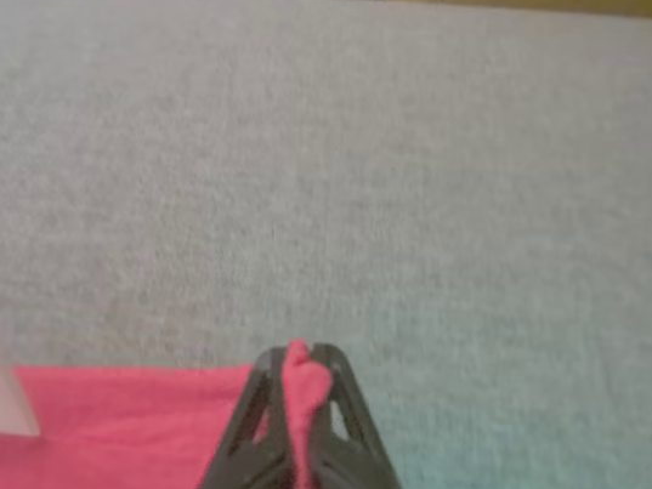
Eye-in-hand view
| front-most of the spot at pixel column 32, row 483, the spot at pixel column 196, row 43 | The spot at pixel column 32, row 483 |
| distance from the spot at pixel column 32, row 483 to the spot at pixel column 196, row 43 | 16.5 centimetres |
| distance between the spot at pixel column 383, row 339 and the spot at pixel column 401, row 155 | 6.5 centimetres |
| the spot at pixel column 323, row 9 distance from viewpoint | 24.9 centimetres |
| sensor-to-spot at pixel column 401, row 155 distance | 18.5 centimetres |
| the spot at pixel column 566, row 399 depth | 13.5 centimetres |
